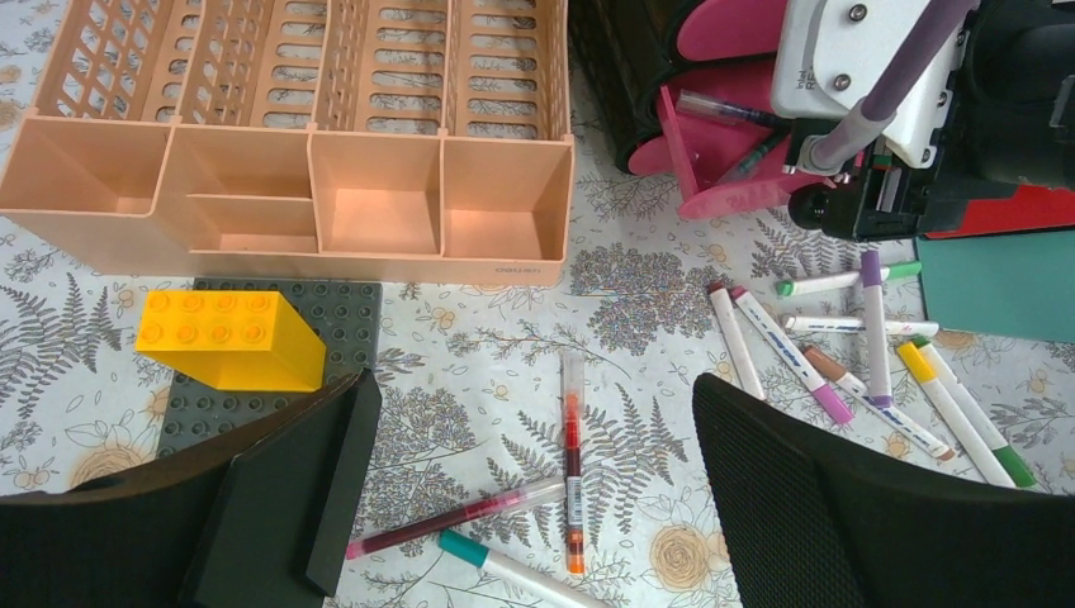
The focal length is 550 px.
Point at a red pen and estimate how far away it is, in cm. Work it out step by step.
Position in the image: (572, 361)
Opposite edges: (572, 352), (572, 573)
Size in pixels = 573 - 352 = 221 px
Physical size ≈ 14.2 cm
Depth = focal length · physical size / size in pixels = 550 · 14.2 / 221 = 35.3 cm
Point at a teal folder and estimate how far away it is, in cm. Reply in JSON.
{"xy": [998, 279], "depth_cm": 44.2}
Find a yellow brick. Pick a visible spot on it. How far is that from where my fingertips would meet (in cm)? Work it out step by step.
Where the fingertips would meet: pixel (532, 378), depth ≈ 14.9 cm
Yellow brick: pixel (233, 336), depth ≈ 26.6 cm
Forward = object depth - fingertip depth = 26.6 - 14.9 = 11.7 cm
Right of the fingertips ≈ -14.8 cm
Down from the fingertips ≈ -0.6 cm
Distance = √(forward² + right² + down²) = √(11.7² + (-14.8)² + (-0.6)²) = 18.9 cm
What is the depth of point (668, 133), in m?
0.35
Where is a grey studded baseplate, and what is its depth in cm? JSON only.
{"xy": [337, 307], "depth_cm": 37.5}
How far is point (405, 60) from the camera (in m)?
0.46
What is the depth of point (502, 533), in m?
0.35
